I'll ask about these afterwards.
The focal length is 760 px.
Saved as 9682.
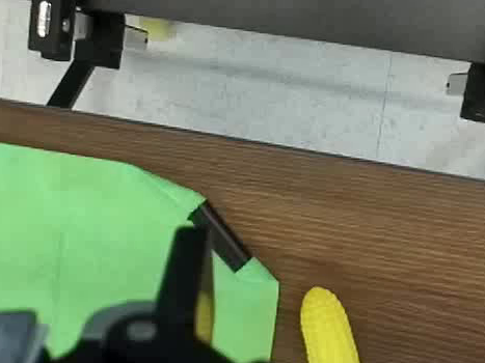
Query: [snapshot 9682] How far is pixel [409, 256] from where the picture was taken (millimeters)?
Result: ~506 mm
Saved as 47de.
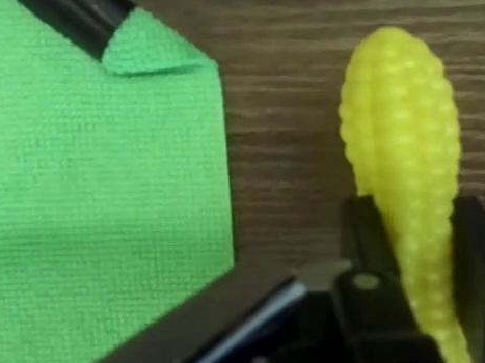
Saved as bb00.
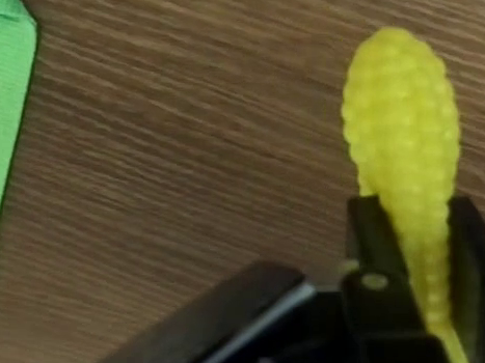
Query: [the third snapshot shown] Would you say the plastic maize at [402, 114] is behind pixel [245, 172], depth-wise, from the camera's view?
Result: No
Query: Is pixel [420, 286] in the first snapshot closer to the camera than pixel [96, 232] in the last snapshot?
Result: No
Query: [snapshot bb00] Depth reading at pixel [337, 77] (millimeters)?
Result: ~273 mm
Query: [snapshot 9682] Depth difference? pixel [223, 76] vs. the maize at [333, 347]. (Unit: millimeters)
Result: ~753 mm
